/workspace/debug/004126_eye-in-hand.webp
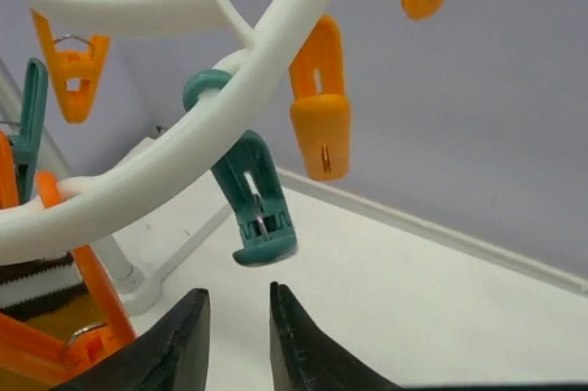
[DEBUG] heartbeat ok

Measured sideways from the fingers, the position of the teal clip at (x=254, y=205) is 5 mm to the right.
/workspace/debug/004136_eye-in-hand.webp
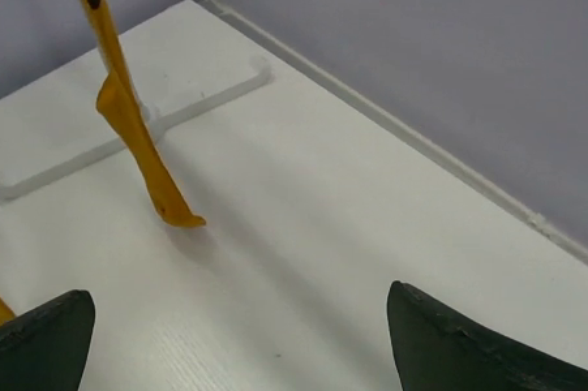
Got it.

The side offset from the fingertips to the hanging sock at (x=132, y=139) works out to 99 mm to the left.
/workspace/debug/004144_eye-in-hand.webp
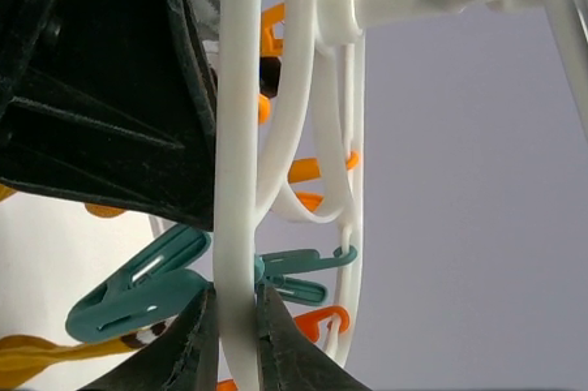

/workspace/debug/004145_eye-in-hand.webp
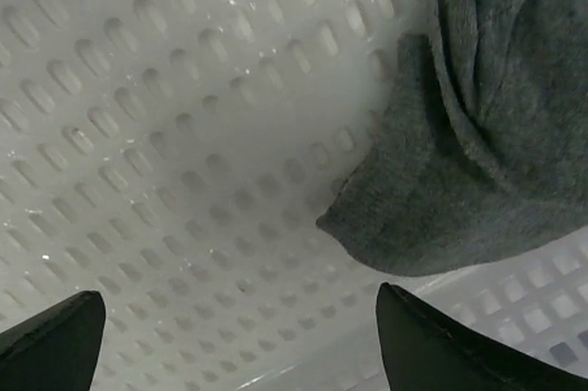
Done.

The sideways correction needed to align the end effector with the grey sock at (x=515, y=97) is 71 mm to the right.
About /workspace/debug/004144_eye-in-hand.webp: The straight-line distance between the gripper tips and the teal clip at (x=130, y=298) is 39 mm.
